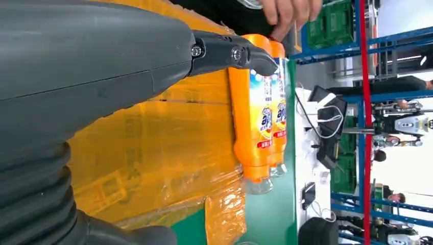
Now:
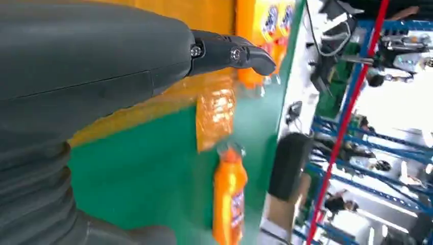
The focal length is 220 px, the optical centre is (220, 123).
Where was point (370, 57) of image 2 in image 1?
[370, 128]
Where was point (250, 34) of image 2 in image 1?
[250, 134]
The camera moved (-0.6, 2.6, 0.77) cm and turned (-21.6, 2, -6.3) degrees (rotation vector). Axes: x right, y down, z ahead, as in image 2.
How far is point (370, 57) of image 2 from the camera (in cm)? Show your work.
In image 1: (370, 128)
Lens distortion: small
With the camera's turn undone = (370, 128) rotated by (21.6, -2, 6.3) degrees = (369, 60)
Disparity in y = 60 - 57 = 3 px, too small to triangulate
Estimated depth ≈ 172.7 cm
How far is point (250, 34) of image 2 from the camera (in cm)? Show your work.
In image 1: (250, 134)
Lens distortion: small
With the camera's turn undone = (250, 134) rotated by (21.6, -2, 6.3) degrees = (247, 52)
Disparity in y = 52 - 34 = 18 px
Pixels from centre = 52 - 123 = -71 px
Depth = (focal length * move down - pixels from centre * move ahead) / disparity = (220 * 2.6 - (-71) * 0.77) / 18 = (572 - (-54.67)) / 18 = 626.67 / 18 = 34.8 cm
